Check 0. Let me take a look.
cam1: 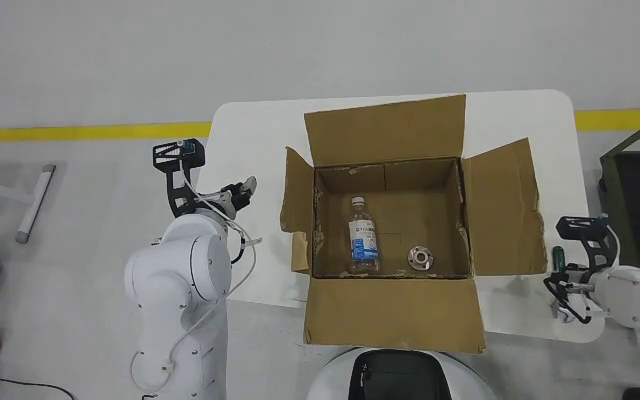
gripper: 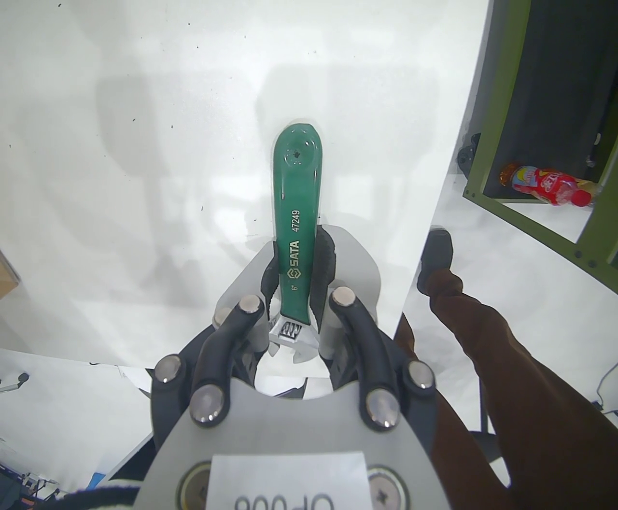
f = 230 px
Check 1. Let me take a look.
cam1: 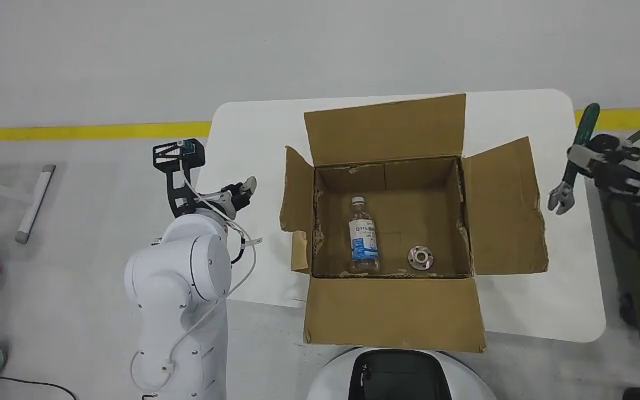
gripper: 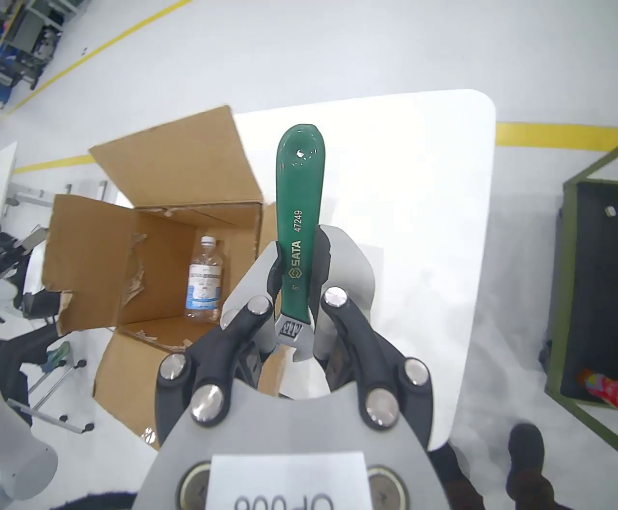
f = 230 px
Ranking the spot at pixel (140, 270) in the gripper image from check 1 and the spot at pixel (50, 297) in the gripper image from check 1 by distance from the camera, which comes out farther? the spot at pixel (50, 297) in the gripper image from check 1
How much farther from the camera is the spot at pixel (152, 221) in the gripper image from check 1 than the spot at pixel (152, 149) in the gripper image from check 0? 14.2 in
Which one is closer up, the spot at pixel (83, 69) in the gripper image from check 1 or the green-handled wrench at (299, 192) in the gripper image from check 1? the green-handled wrench at (299, 192) in the gripper image from check 1
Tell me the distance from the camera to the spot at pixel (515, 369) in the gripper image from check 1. 29.4 in
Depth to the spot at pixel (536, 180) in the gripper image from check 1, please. 31.3 in
